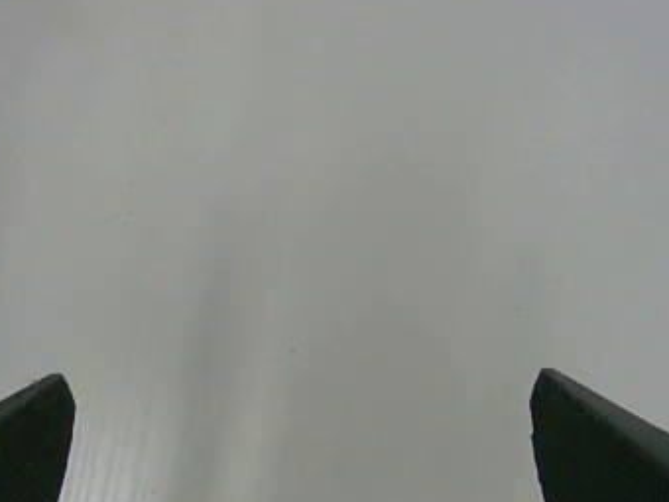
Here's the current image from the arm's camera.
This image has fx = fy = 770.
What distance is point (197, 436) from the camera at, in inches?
12.7
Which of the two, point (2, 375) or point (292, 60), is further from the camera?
point (292, 60)
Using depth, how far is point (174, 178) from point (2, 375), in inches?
4.5
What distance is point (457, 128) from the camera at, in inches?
15.2
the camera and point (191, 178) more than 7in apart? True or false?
true
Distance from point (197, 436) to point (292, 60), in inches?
7.3
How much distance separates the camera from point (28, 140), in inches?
13.7
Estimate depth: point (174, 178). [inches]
13.9
